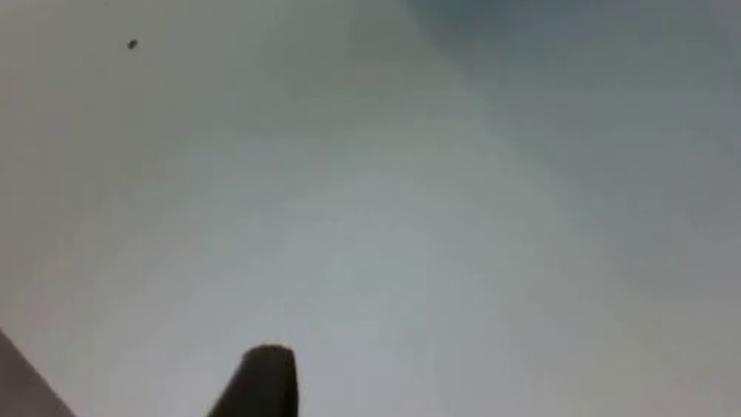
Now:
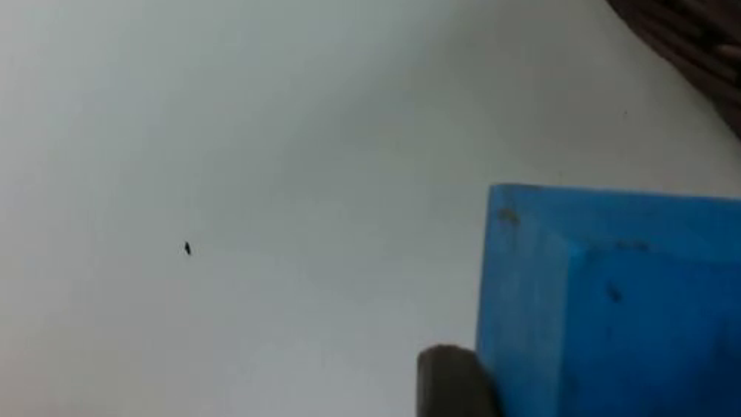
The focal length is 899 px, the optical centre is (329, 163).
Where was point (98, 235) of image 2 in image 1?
out of view
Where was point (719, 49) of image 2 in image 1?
out of view
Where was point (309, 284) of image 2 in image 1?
out of view
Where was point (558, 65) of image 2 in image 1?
out of view
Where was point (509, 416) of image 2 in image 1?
on the gripper
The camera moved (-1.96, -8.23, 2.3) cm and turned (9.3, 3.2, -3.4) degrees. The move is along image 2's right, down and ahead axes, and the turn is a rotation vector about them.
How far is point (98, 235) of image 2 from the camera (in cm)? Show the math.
Match in image 1: out of view, so can't triangulate
Depth by eye: about 25.5 cm
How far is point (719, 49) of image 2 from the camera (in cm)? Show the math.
Match in image 1: out of view, so can't triangulate
Depth by eye: about 19.2 cm
